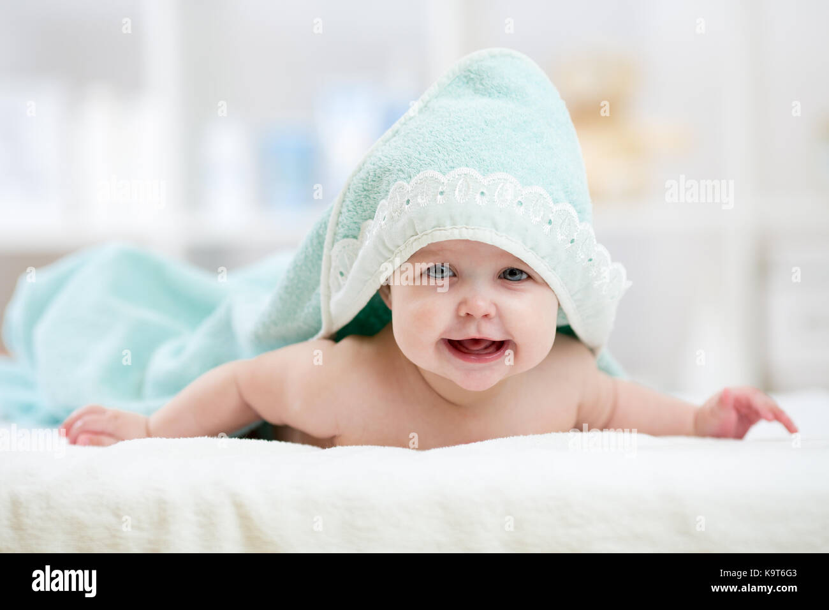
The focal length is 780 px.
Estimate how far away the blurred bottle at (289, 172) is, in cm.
226.6
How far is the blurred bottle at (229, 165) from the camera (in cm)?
227.7
